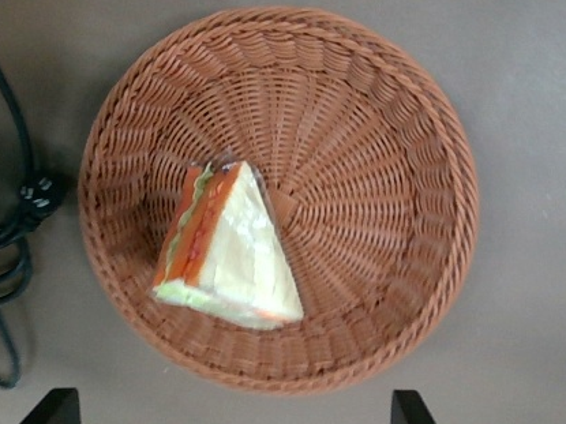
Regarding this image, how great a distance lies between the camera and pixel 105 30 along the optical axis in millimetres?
416

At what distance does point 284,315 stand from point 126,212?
150 mm

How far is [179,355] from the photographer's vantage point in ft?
1.384

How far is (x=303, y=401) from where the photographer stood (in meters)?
0.487

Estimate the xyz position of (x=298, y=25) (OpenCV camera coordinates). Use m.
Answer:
(0.010, -0.121, 0.346)

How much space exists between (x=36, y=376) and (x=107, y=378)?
0.237 feet

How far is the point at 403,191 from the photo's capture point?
413mm

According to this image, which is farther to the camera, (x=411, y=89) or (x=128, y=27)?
(x=128, y=27)

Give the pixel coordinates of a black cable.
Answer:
[3,276]

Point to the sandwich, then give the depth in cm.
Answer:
[227,251], 34.4 cm

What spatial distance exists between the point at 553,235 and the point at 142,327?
0.338 meters

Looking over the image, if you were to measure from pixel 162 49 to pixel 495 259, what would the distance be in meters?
0.306

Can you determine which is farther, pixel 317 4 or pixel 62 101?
pixel 62 101

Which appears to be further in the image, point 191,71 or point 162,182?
point 162,182

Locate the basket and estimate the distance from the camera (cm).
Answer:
[412, 165], 40.7 cm

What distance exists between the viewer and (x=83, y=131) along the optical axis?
0.438 m

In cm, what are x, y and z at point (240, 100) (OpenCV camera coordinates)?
(-3.2, -8.5, 40.8)

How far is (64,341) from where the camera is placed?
1.620 feet

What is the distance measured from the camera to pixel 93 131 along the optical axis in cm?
38.1

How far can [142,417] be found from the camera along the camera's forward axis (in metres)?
0.509
